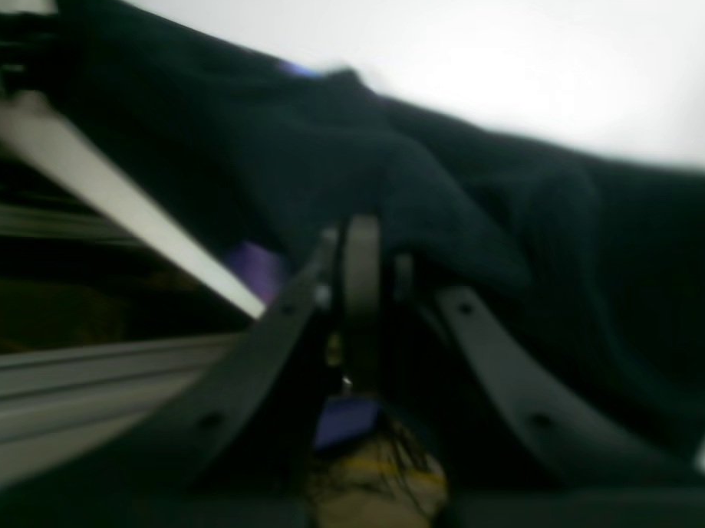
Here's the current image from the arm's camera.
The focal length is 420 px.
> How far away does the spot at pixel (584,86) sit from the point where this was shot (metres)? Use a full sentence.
The depth of the spot at pixel (584,86) is 0.172 m.
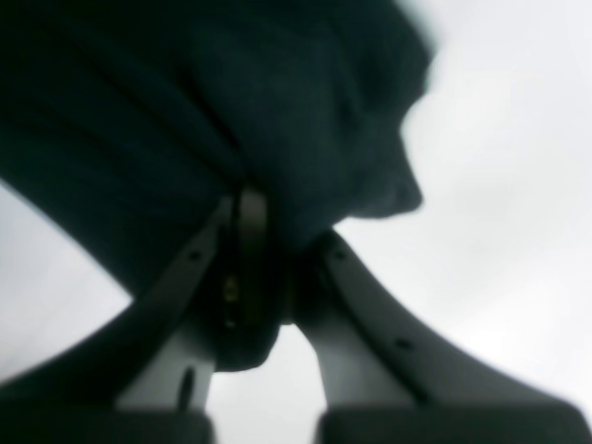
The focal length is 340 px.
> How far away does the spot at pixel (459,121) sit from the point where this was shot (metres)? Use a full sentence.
The depth of the spot at pixel (459,121) is 0.275 m.
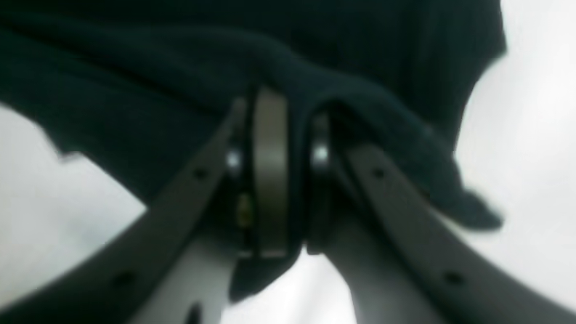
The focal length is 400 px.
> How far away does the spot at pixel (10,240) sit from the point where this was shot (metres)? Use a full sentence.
The depth of the spot at pixel (10,240) is 0.323 m.
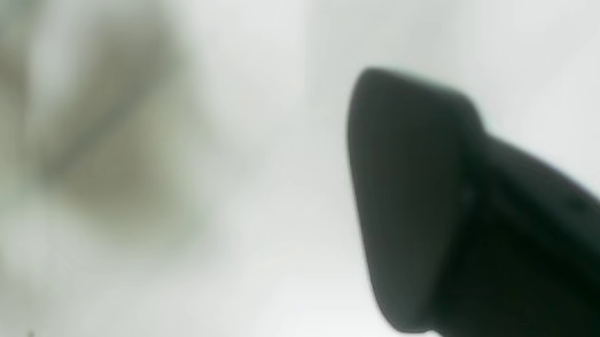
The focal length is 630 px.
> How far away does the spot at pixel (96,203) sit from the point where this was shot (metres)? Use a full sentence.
The depth of the spot at pixel (96,203) is 0.178 m.
